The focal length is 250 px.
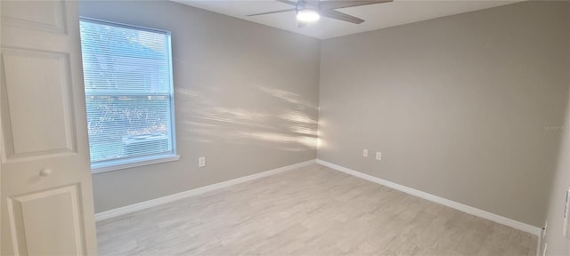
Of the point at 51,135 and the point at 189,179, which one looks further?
the point at 189,179

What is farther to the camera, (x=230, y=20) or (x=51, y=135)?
(x=230, y=20)

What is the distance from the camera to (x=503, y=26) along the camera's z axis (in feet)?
8.21

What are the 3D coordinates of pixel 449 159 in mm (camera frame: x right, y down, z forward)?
(1967, 379, 2996)

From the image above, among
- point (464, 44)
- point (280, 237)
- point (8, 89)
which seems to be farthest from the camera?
point (464, 44)

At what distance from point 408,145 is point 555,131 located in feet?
4.48

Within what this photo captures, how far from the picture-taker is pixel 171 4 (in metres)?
2.71

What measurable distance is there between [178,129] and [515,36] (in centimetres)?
364

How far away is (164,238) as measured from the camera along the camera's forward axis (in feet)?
7.34

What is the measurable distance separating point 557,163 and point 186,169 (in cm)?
361

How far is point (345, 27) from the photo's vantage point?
342 centimetres

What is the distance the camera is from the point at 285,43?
382 cm

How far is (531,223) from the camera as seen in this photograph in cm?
248

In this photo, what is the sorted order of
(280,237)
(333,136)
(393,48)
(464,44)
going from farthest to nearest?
(333,136) → (393,48) → (464,44) → (280,237)

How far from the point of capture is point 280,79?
12.6 feet

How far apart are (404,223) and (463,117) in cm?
138

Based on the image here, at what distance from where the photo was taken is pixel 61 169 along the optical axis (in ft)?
4.44

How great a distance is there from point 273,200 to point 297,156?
54.6 inches

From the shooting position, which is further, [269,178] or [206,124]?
[269,178]

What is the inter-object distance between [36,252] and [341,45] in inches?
157

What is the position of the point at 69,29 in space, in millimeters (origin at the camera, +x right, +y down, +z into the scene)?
(-1128, -516, 1312)

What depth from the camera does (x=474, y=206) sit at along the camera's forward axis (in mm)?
2840

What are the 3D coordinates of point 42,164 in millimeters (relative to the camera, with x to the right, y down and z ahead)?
(-1253, 191, 1292)
